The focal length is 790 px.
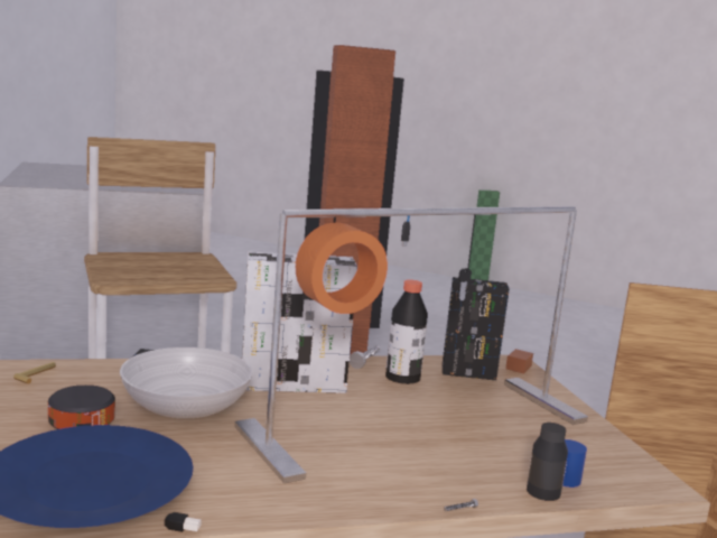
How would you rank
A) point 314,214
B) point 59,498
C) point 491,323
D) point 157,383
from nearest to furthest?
point 59,498, point 314,214, point 157,383, point 491,323

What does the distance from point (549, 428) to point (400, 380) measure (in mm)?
366

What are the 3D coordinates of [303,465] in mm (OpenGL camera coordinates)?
(-70, -248, -997)

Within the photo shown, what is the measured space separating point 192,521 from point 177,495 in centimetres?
7.5

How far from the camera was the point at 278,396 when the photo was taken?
3.929 feet

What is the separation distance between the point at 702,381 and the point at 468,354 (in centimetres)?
84.4

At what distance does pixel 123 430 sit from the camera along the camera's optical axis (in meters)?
1.015

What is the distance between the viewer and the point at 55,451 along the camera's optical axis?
963 mm

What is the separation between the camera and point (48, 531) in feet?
2.678

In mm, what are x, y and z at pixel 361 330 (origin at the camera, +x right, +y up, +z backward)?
(9, -199, -2585)

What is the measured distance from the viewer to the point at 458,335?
1.323 meters

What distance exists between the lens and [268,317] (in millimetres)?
1182

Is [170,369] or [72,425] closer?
[72,425]

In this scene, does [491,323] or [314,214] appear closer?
[314,214]

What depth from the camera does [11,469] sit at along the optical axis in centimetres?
90.8

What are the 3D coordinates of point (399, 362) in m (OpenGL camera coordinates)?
(0.066, -0.151, -1.281)

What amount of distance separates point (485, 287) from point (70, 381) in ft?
2.182

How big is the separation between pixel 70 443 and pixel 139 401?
0.362 feet

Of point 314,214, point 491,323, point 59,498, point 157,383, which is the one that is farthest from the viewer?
point 491,323

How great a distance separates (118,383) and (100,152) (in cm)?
159.2

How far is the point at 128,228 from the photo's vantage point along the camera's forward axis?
2775mm

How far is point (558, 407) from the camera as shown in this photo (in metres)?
1.220

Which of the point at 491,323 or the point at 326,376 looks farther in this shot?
the point at 491,323
